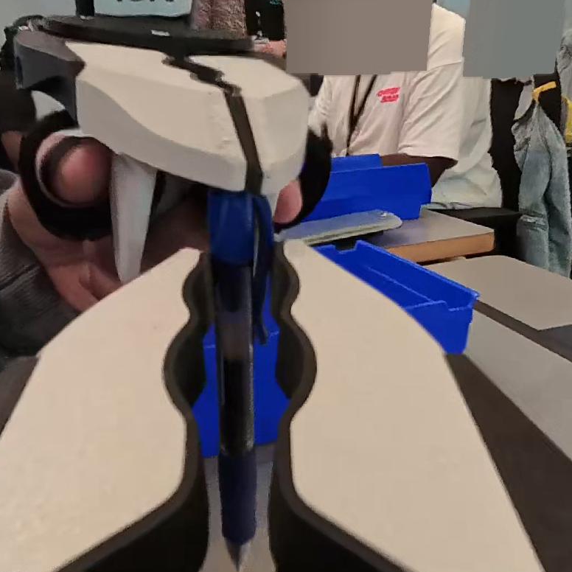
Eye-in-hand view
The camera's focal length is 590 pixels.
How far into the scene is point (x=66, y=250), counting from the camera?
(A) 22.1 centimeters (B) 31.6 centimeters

(A)

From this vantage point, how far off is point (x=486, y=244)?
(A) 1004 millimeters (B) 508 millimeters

(A)

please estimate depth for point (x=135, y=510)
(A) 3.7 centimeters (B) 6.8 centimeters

(B)

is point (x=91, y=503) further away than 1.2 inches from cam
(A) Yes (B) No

(A)

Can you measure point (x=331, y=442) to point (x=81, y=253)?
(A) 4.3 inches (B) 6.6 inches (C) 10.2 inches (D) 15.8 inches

(B)

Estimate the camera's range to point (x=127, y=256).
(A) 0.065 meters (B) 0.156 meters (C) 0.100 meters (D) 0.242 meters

(B)

